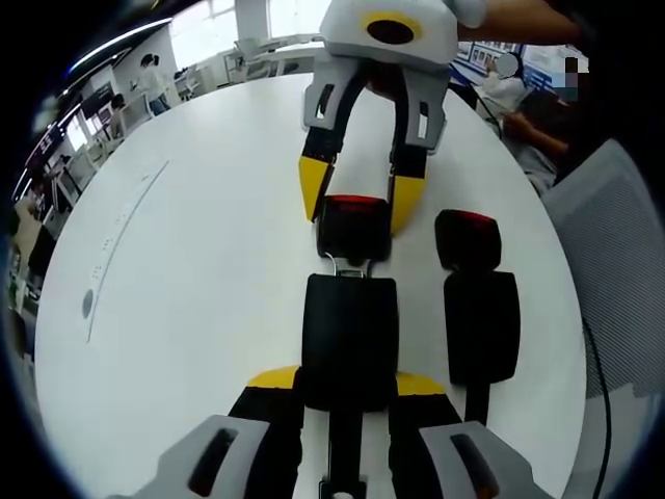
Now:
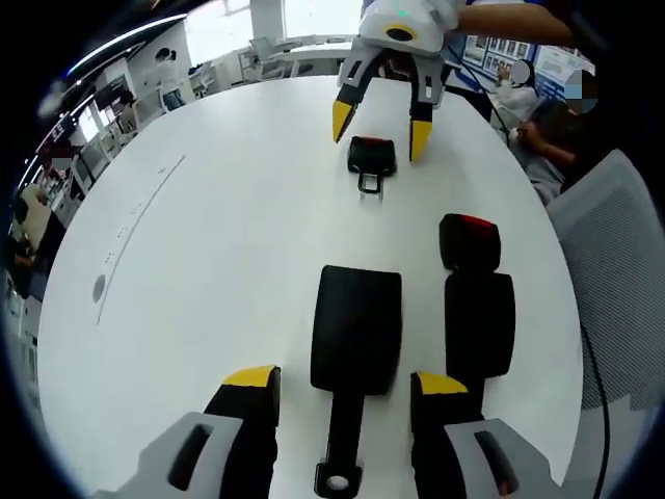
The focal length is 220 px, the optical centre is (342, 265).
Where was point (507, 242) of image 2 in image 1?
[507, 239]
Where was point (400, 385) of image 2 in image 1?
hidden
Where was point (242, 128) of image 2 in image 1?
[226, 130]
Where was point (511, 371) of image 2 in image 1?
[516, 374]
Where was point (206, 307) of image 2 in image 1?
[191, 320]
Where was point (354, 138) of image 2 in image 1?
moved
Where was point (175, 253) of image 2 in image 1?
[158, 263]
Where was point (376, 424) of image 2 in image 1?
[376, 438]
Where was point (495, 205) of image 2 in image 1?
[491, 199]
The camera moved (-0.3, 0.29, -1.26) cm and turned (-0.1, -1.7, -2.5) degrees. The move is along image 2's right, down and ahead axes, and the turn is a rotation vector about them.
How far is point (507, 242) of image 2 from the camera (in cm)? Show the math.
In image 1: (507, 239)
Lens distortion: too large to triangulate
Depth by eye ≈ 18.4 cm
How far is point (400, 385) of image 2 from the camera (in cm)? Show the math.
In image 1: hidden, so can't triangulate
Depth by eye ≈ 13.0 cm
